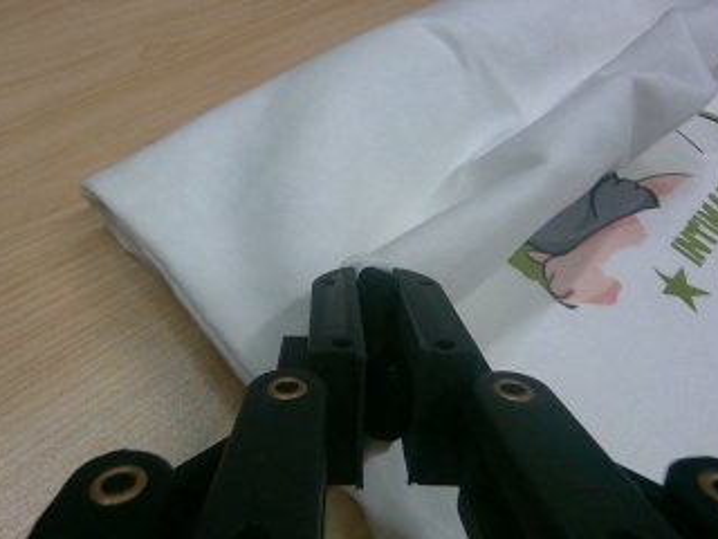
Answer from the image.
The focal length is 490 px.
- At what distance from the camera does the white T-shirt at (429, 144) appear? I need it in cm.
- Looks like 18.0 centimetres.
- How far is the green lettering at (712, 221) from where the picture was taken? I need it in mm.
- 189 millimetres.
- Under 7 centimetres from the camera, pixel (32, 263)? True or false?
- False
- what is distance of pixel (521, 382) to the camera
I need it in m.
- Its depth is about 0.071 metres.
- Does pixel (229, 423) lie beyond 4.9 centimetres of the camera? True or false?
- True
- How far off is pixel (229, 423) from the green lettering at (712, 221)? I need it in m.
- Estimated: 0.186 metres.
